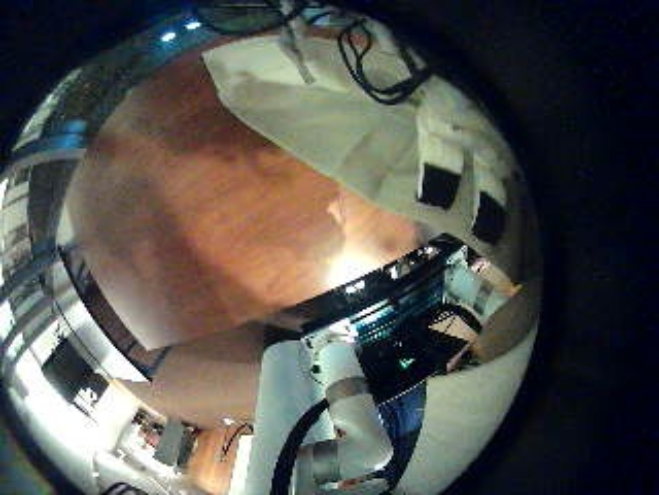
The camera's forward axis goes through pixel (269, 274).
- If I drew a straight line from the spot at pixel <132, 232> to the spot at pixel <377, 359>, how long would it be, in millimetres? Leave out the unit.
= 752
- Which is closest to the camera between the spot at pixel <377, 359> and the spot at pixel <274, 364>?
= spot at pixel <377, 359>
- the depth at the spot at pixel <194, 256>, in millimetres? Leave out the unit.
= 253
